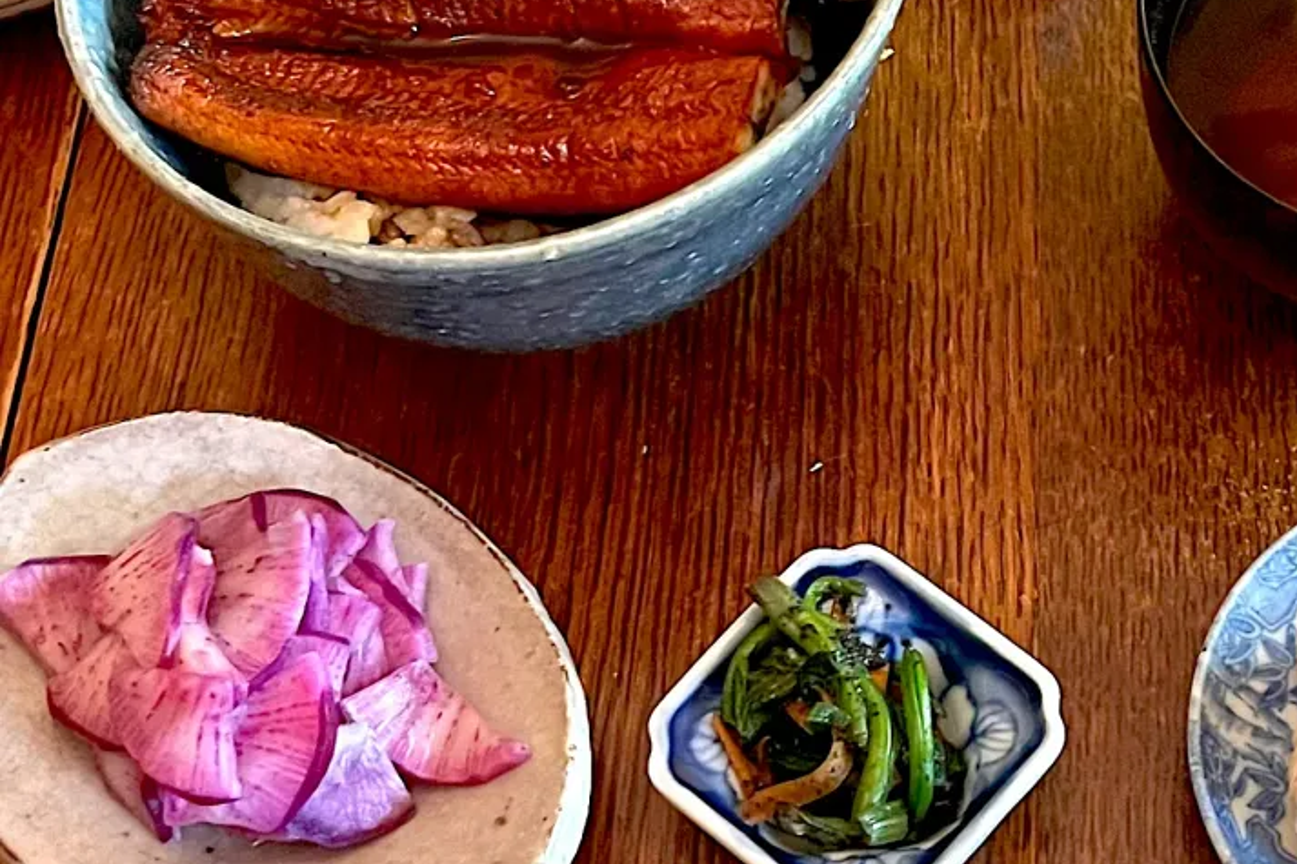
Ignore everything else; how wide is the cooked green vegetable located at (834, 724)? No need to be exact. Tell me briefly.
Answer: About 52 millimetres across.
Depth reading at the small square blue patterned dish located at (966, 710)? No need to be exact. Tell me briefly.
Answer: Depth: 499 millimetres.
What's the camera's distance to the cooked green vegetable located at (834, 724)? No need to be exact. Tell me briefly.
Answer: 484 millimetres.
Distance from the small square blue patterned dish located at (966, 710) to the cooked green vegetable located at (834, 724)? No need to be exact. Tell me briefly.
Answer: Roughly 28 millimetres in a straight line.
